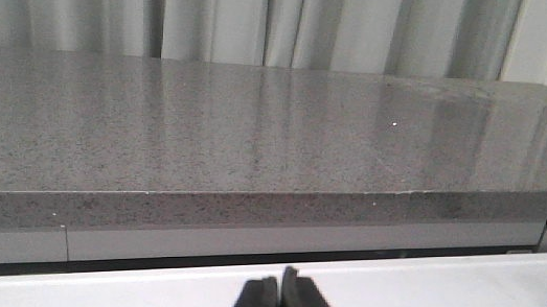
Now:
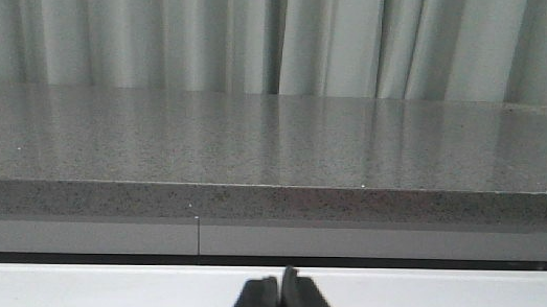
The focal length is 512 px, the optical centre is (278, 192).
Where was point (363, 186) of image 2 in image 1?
[240, 189]
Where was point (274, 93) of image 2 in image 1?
[156, 56]
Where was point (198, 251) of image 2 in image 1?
[62, 257]
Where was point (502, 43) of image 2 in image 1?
[384, 16]
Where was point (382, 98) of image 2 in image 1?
[269, 66]
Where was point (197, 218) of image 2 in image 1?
[62, 227]
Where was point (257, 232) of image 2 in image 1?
[131, 237]
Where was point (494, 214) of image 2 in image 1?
[362, 212]
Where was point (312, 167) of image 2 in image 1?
[189, 164]
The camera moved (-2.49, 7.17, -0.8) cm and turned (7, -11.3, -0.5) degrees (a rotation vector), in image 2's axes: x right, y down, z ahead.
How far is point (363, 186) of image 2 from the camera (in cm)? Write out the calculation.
In image 1: (240, 189)
Lens distortion: small
With the camera's turn undone = (240, 189) rotated by (-7, 11.3, 0.5) degrees = (341, 252)
Parallax in y = 252 − 186 = 66 px
Pixels from centre = 252 − 192 = 60 px
Depth = (focal length × move down − pixels from centre × move ahead) / parallax = (512 × 7.17 − 60 × (-0.8)) / 66 = (3671.04 − (-48)) / 66 = 3719.04 / 66 = 56.3 cm
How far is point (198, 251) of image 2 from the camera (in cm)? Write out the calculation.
In image 1: (62, 257)
Lens distortion: small
With the camera's turn undone = (62, 257) rotated by (-7, 11.3, 0.5) degrees = (169, 315)
Parallax in y = 315 − 251 = 64 px
Pixels from centre = 315 − 192 = 123 px
Depth = (focal length × move down − pixels from centre × move ahead) / parallax = (512 × 7.17 − 123 × (-0.8)) / 64 = (3671.04 − (-98.4)) / 64 = 3769.44 / 64 = 58.9 cm
